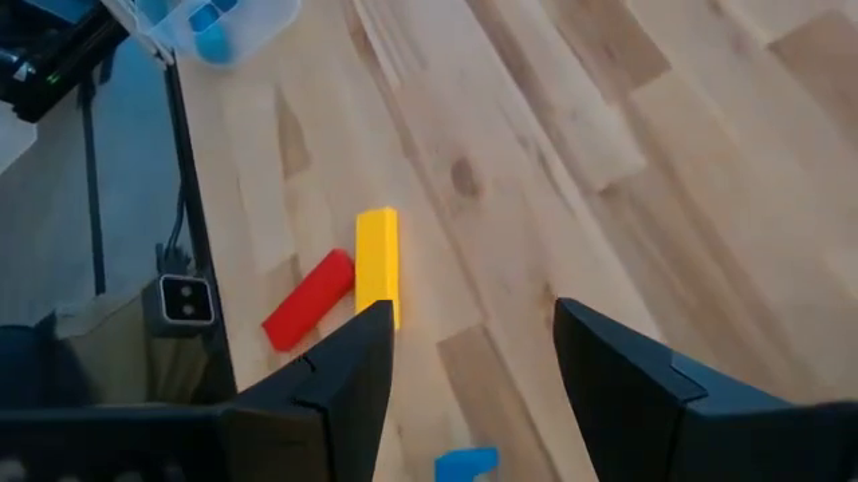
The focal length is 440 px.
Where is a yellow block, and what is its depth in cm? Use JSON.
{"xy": [377, 263], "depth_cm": 32.0}
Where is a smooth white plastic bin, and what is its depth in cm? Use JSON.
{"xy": [216, 31], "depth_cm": 42.0}
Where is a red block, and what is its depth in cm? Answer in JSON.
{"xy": [326, 285], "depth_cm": 33.5}
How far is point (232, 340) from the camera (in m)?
0.381
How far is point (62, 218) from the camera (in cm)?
215.3
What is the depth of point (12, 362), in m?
0.552
